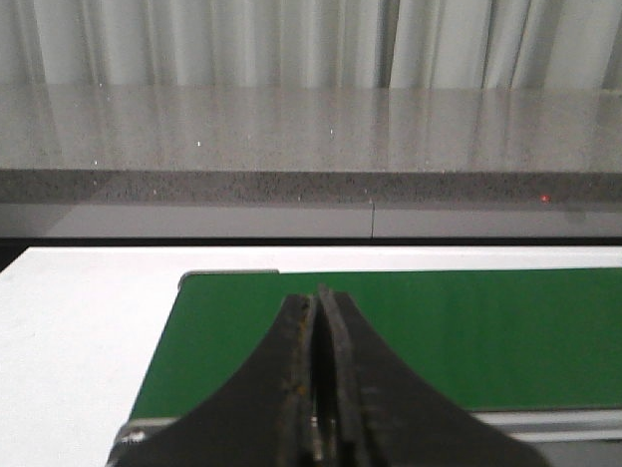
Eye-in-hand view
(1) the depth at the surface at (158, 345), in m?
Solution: It's 0.323 m away.
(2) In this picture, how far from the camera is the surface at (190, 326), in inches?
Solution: It's roughly 13.4 in from the lens.
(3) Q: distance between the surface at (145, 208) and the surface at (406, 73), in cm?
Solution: Just about 66.9 cm.
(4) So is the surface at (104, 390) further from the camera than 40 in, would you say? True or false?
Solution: False.
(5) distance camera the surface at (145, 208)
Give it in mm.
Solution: It's roughly 590 mm from the lens.
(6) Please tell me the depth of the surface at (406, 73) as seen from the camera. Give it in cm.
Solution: It's 102.7 cm away.
